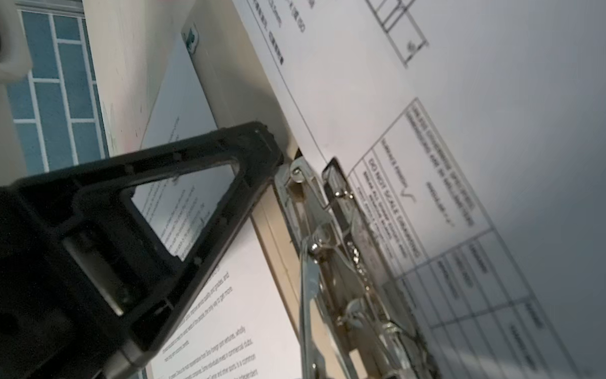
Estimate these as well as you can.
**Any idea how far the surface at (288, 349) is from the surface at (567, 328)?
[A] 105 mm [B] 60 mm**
[A]

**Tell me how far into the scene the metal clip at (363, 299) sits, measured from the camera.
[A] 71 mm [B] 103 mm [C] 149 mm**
[B]

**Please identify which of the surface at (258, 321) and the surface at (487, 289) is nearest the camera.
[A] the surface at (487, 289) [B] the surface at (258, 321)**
[A]

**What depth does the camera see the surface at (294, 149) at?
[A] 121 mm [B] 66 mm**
[A]

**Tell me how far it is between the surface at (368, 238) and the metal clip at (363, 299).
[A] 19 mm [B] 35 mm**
[A]

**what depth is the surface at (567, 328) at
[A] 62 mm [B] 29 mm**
[A]

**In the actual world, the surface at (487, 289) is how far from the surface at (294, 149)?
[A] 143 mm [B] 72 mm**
[B]

